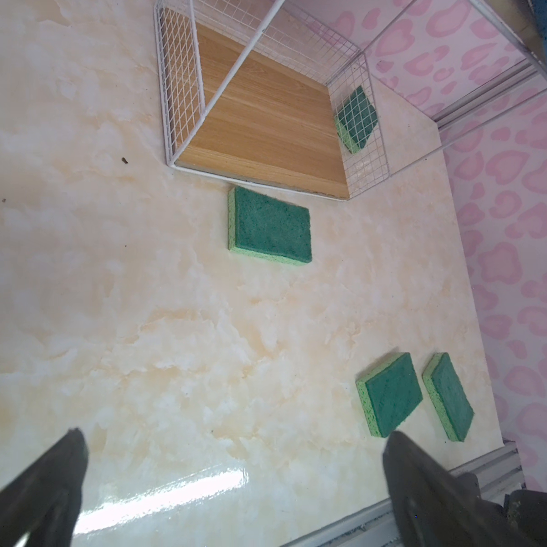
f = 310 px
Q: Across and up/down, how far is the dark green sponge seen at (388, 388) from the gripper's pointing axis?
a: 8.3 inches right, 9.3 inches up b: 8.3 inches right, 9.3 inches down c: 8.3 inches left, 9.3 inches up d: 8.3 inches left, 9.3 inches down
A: b
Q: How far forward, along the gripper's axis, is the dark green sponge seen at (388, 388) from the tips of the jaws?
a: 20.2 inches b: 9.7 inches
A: b
